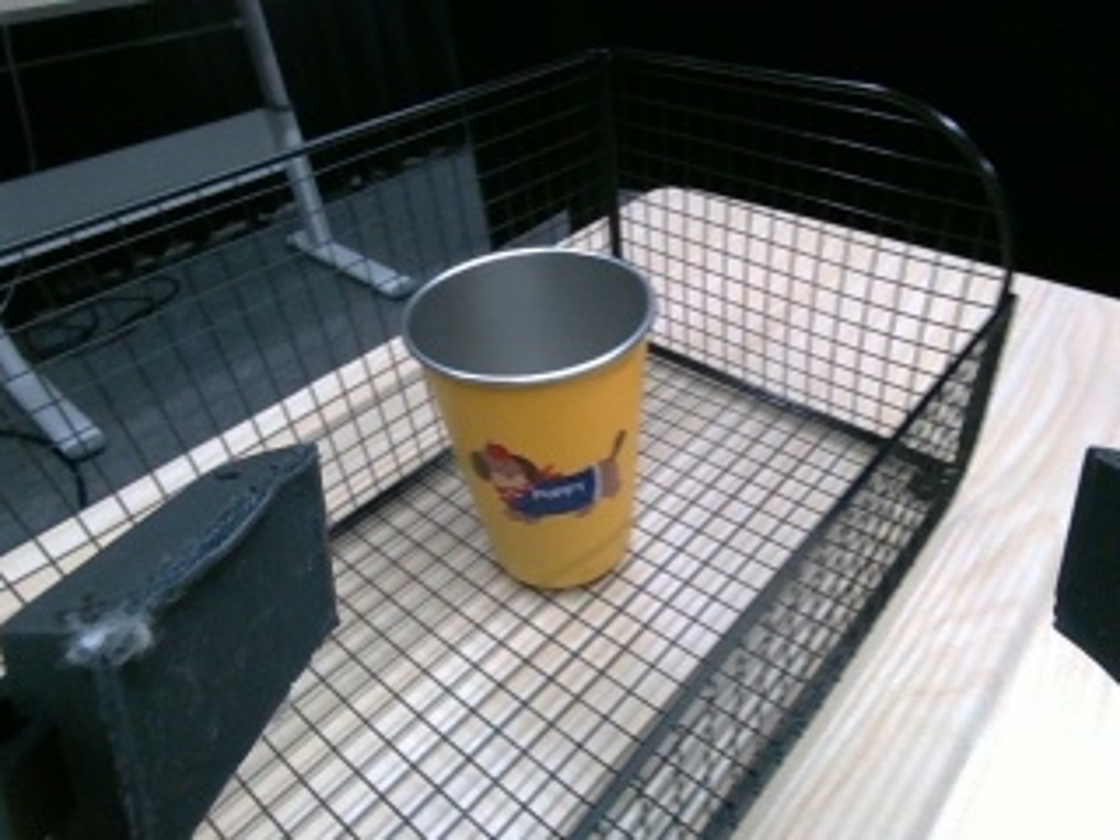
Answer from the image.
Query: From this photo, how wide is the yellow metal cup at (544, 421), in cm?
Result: 6.7 cm
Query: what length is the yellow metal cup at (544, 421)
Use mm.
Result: 122 mm
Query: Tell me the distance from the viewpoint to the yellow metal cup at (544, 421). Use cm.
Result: 23.7 cm
